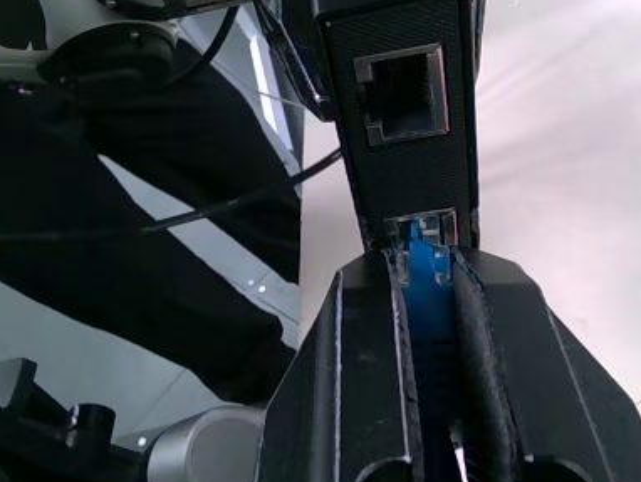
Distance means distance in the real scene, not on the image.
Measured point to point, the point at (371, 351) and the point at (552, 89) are 29.7 centimeters apart.
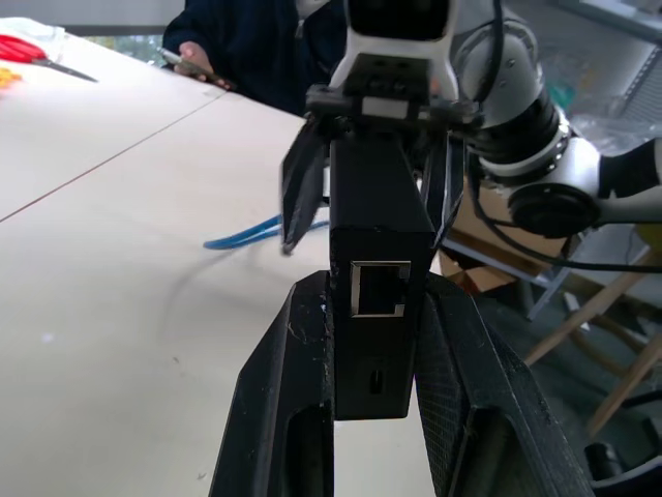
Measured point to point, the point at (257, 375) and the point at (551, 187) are 28.9 centimeters apart.
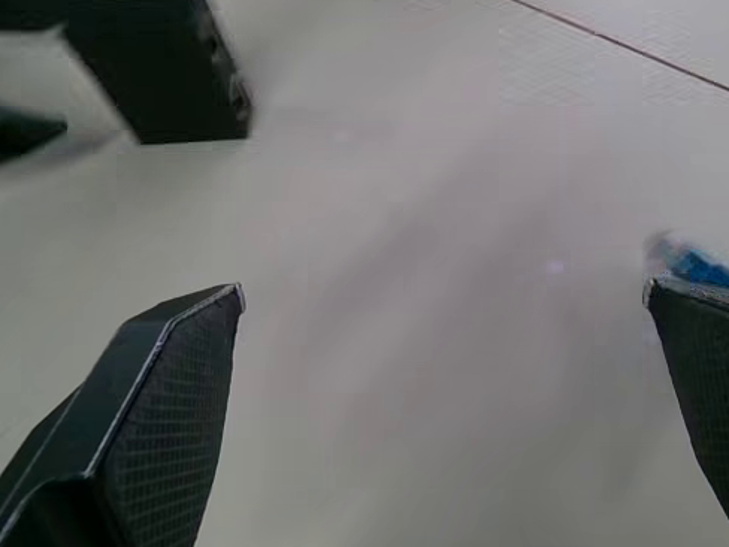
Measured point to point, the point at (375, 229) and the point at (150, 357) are 13.2 centimeters apart.
